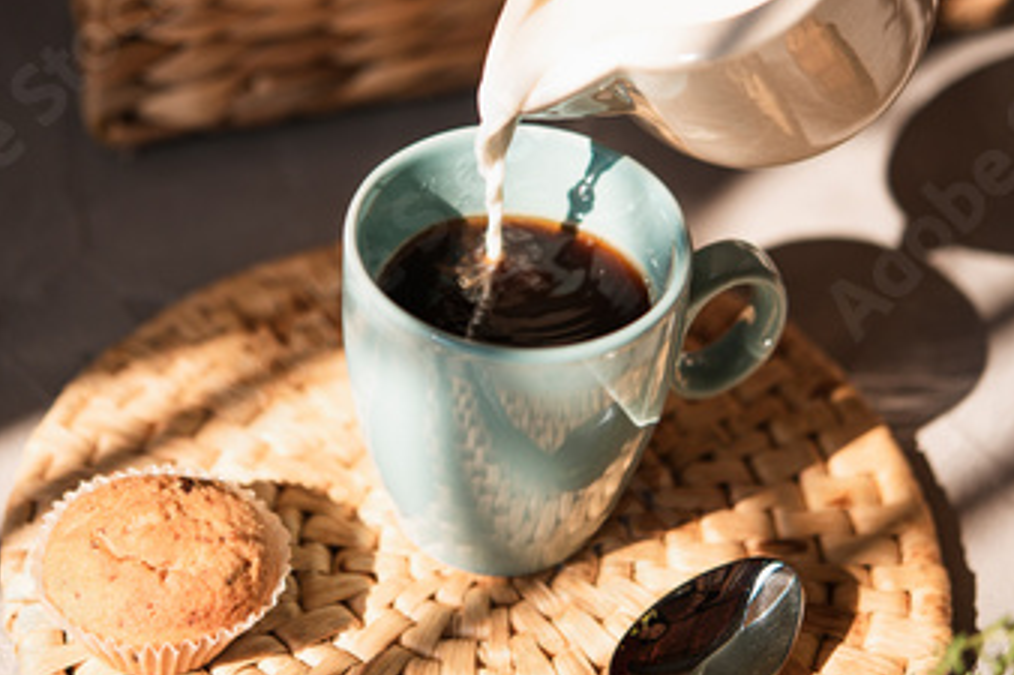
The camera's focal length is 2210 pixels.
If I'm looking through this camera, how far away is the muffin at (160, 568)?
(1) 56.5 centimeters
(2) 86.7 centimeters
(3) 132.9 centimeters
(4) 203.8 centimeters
1
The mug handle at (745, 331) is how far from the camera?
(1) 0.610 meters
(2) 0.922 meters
1
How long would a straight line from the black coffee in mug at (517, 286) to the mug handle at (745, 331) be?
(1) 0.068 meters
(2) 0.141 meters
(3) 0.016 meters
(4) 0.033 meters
1
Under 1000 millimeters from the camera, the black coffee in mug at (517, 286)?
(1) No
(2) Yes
2
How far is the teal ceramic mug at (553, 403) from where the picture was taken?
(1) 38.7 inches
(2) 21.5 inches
2
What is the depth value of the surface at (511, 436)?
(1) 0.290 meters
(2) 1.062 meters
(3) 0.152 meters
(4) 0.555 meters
4
